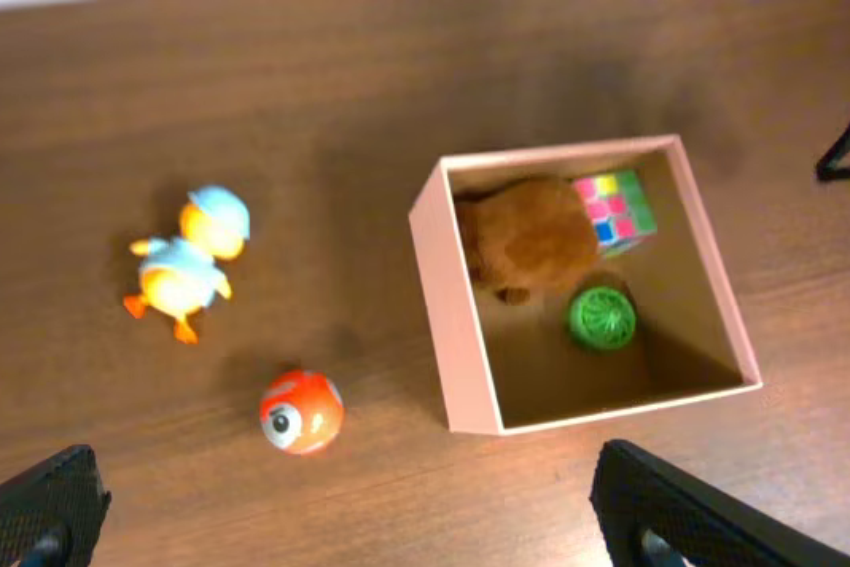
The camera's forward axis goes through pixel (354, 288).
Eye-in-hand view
What translation, in m, carries the fingertip point onto the orange-and-blue duck toy? Express it along the camera axes: x right, y down, z forward. (-0.125, -0.040, 0.285)
